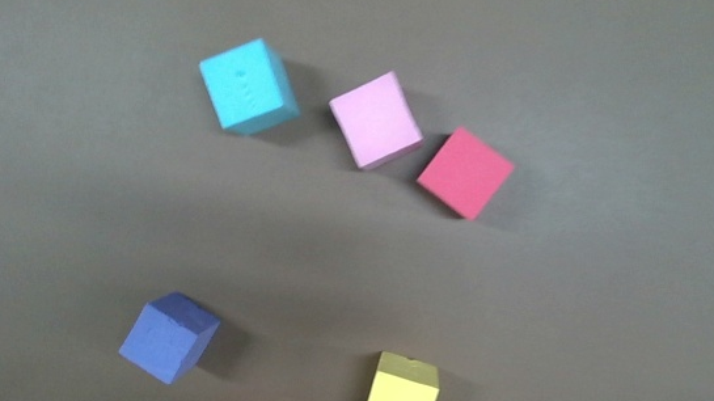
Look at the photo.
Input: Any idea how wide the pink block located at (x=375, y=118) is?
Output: Something like 5.9 centimetres.
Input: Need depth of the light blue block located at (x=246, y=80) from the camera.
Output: The depth is 43.3 centimetres.
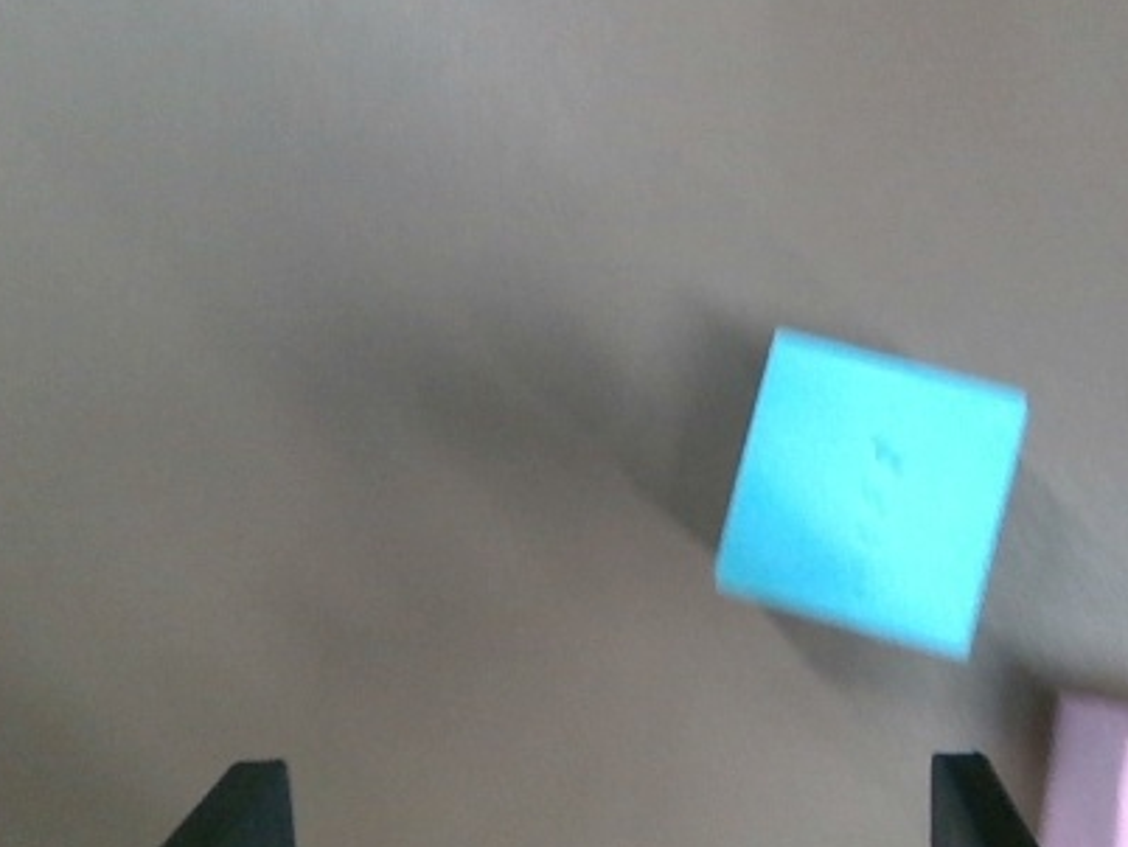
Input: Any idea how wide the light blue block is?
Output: Something like 5.8 centimetres.
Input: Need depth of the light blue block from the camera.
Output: The depth is 24.1 centimetres.
